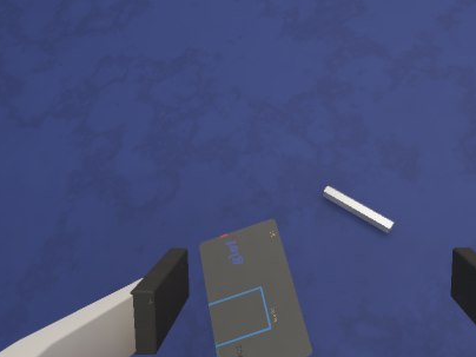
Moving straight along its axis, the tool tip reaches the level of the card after 7cm.
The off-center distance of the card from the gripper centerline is 4cm to the left.
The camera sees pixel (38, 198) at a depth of 30cm.
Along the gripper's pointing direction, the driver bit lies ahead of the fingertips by 9cm.
